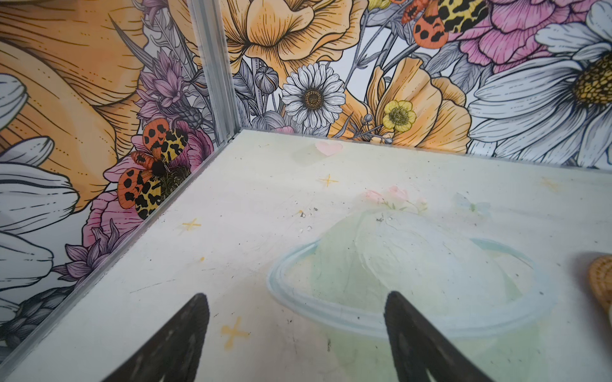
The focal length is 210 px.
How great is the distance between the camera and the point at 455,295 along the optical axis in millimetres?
198

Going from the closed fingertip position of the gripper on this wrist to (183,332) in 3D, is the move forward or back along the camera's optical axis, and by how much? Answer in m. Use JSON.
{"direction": "back", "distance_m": 0.019}

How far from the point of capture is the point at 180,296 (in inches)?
7.94

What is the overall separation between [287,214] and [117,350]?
19.0 centimetres

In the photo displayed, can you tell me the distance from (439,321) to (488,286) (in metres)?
0.07

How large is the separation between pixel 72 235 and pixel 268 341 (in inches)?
9.80

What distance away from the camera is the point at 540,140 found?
1.229ft

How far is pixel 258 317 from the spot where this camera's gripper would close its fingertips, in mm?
115

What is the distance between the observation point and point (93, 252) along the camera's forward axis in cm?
26.6

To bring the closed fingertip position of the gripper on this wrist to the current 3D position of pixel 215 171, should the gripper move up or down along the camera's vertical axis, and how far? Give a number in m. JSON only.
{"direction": "up", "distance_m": 0.071}

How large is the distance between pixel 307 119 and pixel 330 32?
0.505 feet

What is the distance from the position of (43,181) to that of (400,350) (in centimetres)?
32.6

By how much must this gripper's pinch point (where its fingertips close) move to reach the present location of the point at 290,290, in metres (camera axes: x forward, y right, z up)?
(0.110, -0.006, -0.044)

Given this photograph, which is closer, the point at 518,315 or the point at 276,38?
the point at 518,315

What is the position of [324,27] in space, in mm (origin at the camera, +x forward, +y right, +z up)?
(363, 44, 247)

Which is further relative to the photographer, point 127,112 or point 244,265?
point 127,112

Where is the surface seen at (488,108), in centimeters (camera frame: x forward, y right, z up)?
(36.6, 32.5, 12.0)

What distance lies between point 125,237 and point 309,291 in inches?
10.68

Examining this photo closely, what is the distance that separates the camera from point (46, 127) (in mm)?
210

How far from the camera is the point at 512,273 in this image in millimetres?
213

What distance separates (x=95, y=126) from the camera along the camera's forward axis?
25.1 centimetres

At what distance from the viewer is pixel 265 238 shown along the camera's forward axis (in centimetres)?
24.9

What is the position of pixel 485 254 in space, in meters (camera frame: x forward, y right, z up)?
(0.230, 0.201, -0.071)

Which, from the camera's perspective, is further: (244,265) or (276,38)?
(276,38)

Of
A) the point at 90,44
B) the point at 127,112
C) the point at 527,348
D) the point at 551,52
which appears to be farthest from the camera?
the point at 551,52

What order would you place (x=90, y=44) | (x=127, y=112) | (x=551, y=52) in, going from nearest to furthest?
(x=90, y=44) < (x=127, y=112) < (x=551, y=52)

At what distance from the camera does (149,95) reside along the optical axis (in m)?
0.31
